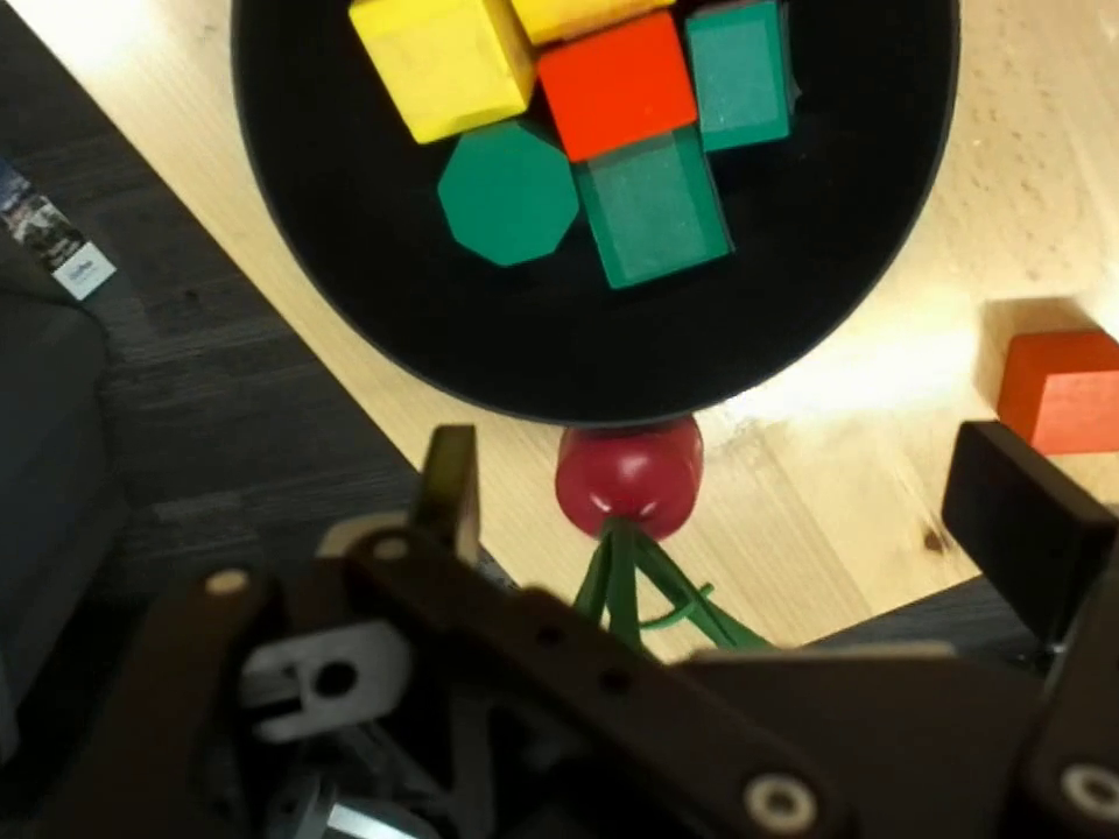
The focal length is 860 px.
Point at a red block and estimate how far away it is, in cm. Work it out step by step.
Pixel: (617, 83)
Endpoints: (551, 109), (685, 64)
Span in the image = √((685 − 551)² + (109 − 64)²) = 141 px
Physical span ≈ 3.6 cm
Depth = focal length × physical span / span in the image = 860 × 3.6 / 141 = 22.0 cm
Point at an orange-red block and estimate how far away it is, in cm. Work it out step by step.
Pixel: (1072, 374)
Endpoints: (1069, 332), (1075, 452)
Span in the image = √((1075 − 1069)² + (452 − 332)²) = 120 px
Physical span ≈ 4.1 cm
Depth = focal length × physical span / span in the image = 860 × 4.1 / 120 = 29.4 cm
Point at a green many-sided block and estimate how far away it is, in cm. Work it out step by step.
Pixel: (508, 196)
Endpoints: (450, 160), (568, 227)
Span in the image = √((568 − 450)² + (227 − 160)²) = 136 px
Physical span ≈ 3.6 cm
Depth = focal length × physical span / span in the image = 860 × 3.6 / 136 = 22.8 cm
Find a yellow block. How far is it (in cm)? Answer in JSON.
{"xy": [445, 44], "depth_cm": 21.0}
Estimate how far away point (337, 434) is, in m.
1.355
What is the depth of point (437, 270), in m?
0.276
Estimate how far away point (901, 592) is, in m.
0.353
